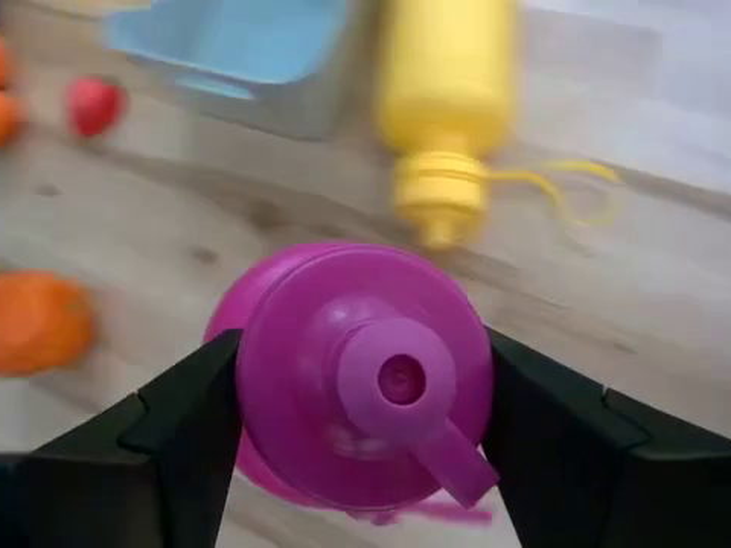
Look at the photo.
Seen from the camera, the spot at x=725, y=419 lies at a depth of 26.2 centimeters.
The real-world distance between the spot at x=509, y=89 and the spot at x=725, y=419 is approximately 19.7 centimeters.
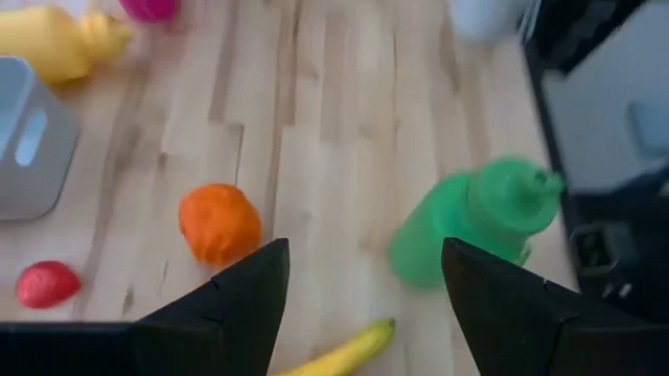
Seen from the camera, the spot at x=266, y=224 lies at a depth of 34.9 centimeters.
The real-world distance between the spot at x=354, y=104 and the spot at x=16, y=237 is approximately 37.4 centimeters.
